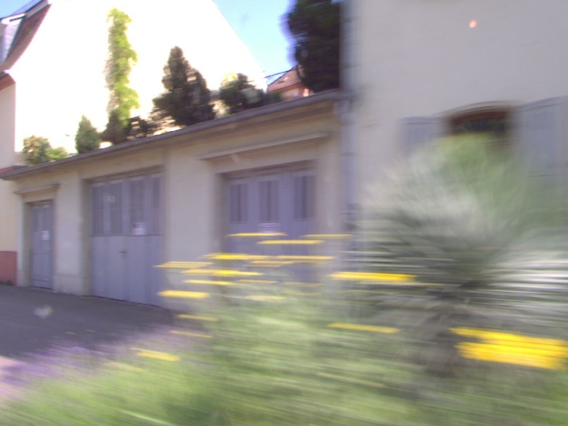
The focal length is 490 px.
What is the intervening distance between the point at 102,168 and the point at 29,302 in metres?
3.73

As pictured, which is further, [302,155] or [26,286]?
[26,286]

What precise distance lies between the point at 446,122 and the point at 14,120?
52.9 ft

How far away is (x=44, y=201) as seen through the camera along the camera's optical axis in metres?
16.2

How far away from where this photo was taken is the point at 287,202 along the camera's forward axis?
8770 millimetres

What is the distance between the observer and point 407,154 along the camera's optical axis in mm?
7033

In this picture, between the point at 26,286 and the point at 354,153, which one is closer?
the point at 354,153

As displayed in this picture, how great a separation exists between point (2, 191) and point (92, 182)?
21.0 feet

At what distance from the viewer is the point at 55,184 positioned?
14646 mm

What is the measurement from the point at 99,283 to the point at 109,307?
271 centimetres

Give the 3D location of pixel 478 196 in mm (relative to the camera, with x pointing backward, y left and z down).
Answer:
(-2645, -1054, -86)

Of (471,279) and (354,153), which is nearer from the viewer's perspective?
(471,279)

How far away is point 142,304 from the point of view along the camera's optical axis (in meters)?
11.4

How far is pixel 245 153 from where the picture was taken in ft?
30.3

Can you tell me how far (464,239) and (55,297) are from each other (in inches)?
508

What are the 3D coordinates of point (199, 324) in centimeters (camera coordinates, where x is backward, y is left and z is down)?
(-888, 155, 197)

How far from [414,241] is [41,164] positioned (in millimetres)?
17188

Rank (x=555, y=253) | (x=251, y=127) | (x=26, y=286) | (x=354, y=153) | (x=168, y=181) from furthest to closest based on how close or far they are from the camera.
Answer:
(x=26, y=286) > (x=168, y=181) > (x=251, y=127) > (x=354, y=153) > (x=555, y=253)

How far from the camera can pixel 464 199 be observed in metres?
2.62

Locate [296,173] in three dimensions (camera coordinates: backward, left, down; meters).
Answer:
(-8.64, -0.23, -0.66)

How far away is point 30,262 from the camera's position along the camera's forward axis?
16.6m

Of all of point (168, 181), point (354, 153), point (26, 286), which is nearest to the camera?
point (354, 153)

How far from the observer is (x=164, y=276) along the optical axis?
10.9 m
